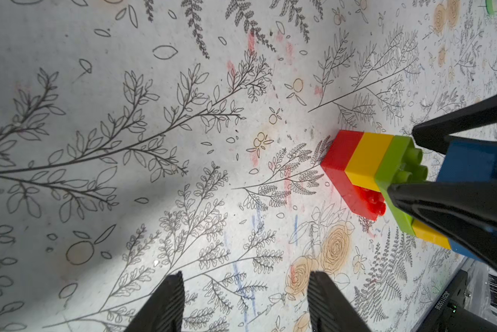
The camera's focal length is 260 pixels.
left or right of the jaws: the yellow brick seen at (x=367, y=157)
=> right
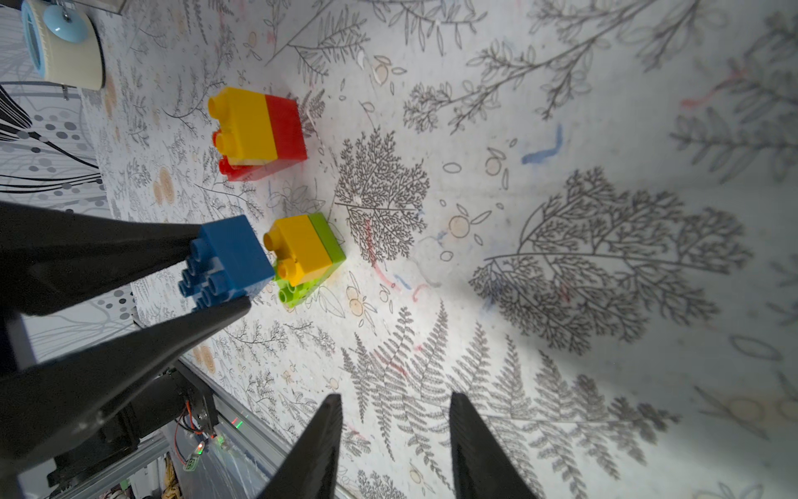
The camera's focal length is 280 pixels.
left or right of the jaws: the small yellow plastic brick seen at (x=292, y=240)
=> left
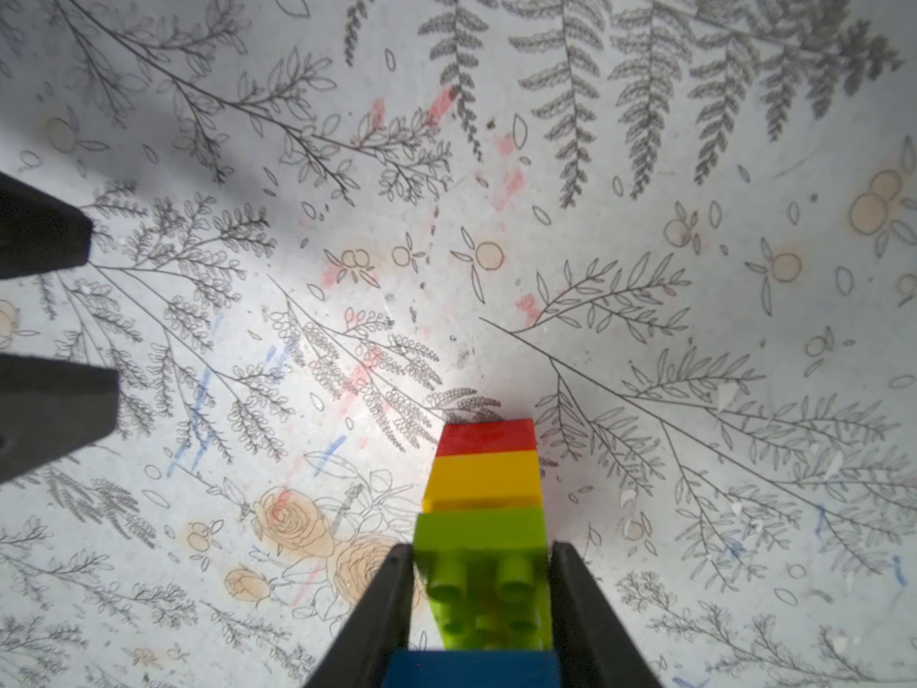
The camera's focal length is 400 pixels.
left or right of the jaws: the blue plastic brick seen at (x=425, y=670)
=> left
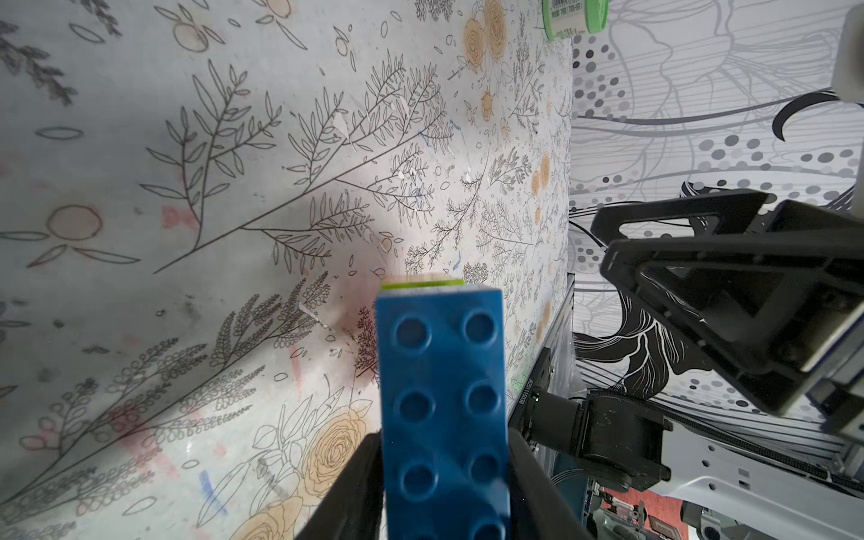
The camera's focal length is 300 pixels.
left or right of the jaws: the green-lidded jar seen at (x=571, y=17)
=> right
